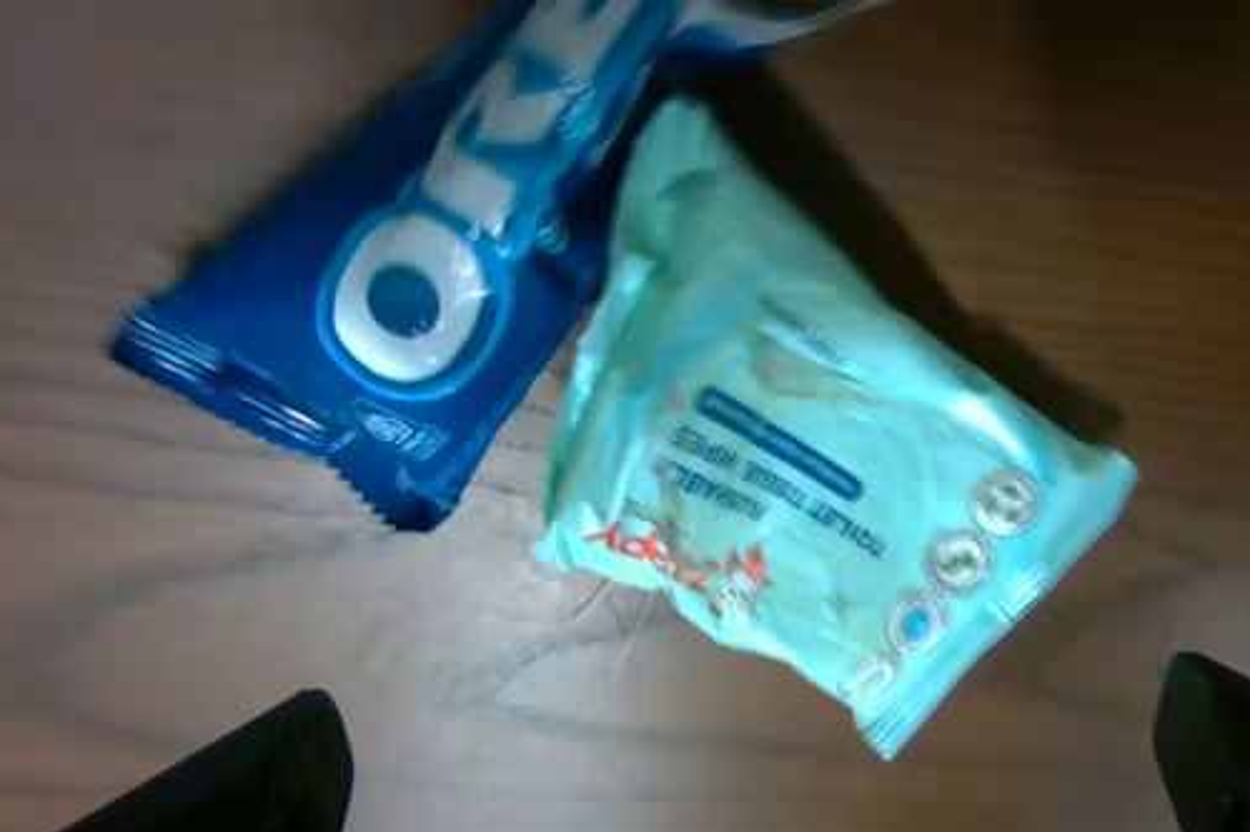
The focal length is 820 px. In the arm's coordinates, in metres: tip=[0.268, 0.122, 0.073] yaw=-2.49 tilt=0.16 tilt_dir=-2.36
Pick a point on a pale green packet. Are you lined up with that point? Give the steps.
Pale green packet: pixel (805, 477)
Spot straight below the gripper: (683, 538)
Error right in the picture ~ 0.024 m
Error up in the picture ~ 0.005 m
Picture right, in the arm's axes = (cos(yaw), sin(yaw)) = (cos(-2.49), sin(-2.49)) = (-0.795, -0.606)
Picture up, in the arm's axes = (-sin(yaw), cos(yaw)) = (0.606, -0.795)
Move = error right * picture right + error up * picture up = 0.024 * (-0.795, -0.606) + 0.005 * (0.606, -0.795) = (-0.016, -0.019) m
New position = tip + move = (0.268, 0.122) + (-0.016, -0.019) = (0.252, 0.103) m
Length of the move = sqrt((-0.016)**2 + (-0.019)**2) = 0.025 m
Lined up (within 0.02 m)? 0.025 >= 0.02, so no
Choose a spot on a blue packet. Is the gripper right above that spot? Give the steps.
Blue packet: pixel (361, 329)
Spot straight below the gripper: (683, 538)
Error right in the picture ~ -0.046 m
Error up in the picture ~ 0.039 m
Picture right, in the arm's axes = (cos(yaw), sin(yaw)) = (cos(-2.49), sin(-2.49)) = (-0.795, -0.606)
Picture up, in the arm's axes = (-sin(yaw), cos(yaw)) = (0.606, -0.795)
Move = error right * picture right + error up * picture up = -0.046 * (-0.795, -0.606) + 0.039 * (0.606, -0.795) = (0.060, -0.003) m
New position = tip + move = (0.268, 0.122) + (0.060, -0.003) = (0.328, 0.119) m
Length of the move = sqrt(0.060**2 + (-0.003)**2) = 0.060 m
Lined up (within 0.02 m)? 0.060 >= 0.02, so no
